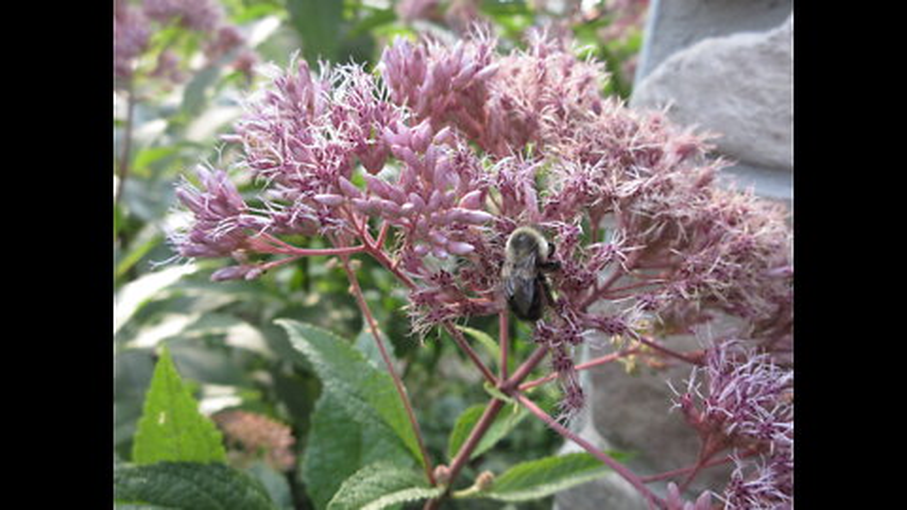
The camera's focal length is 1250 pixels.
(1) Estimate the real-world distance between the pink flower cluster seen at [503, 178] and the reddish plant stem seen at [390, 367]. Measure in centimeters. Tell me briefly.
Solution: Best guess: 4.4cm.
(2) Compute the depth of the bumblebee seen at [528, 272] in camera coordinates. Measure in centimeters. Answer in a sentence.
Solution: The camera is 19.2cm from the bumblebee seen at [528, 272].
(3) Set the gripper width for the bumblebee seen at [528, 272]: how wide is it, in centimeters? Answer in a sentence.
Solution: I'd estimate 0.8cm.
(4) Looking at this photo, what's the depth of the reddish plant stem seen at [390, 367], in centimeters? Tell me briefly.
Solution: Depth: 22.4cm.
(5) What's the overall length of the bumblebee seen at [528, 272], in centimeters? Tell me briefly.
Solution: About 1.4cm.
